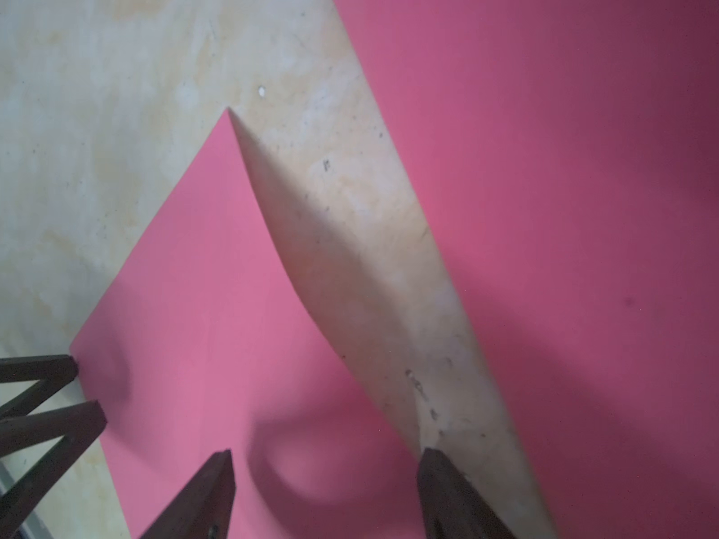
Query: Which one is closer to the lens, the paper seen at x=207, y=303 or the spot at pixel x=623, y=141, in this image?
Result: The spot at pixel x=623, y=141.
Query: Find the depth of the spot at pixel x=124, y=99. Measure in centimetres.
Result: Approx. 15.7 cm.
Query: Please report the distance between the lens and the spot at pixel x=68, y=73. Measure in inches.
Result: Approx. 7.1 in.
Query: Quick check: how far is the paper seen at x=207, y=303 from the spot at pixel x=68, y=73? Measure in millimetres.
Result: Approx. 187 mm.
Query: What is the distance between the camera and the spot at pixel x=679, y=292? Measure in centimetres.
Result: Approx. 7.5 cm.
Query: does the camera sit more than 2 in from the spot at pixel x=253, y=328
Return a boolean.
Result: True
